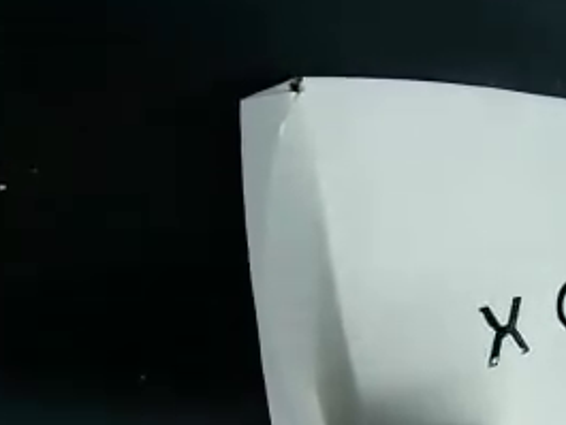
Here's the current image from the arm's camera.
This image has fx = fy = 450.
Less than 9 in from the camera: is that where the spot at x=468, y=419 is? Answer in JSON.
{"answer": true}
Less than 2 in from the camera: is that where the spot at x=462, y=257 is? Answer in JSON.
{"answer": false}
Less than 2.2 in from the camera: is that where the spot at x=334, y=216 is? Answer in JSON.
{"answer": false}
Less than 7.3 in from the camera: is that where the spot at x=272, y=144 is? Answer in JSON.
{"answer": true}
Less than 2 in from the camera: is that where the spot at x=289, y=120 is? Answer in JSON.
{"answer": false}
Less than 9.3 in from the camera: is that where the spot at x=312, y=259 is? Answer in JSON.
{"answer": true}
